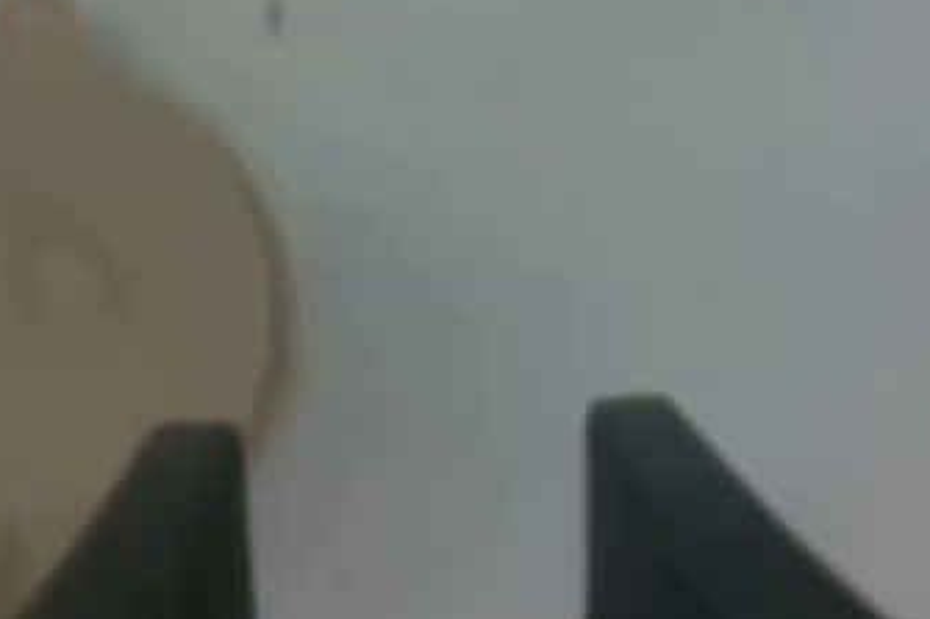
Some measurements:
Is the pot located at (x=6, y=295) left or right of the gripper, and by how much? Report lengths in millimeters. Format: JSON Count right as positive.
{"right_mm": -70}
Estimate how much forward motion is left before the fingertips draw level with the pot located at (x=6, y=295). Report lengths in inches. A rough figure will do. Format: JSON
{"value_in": 8}
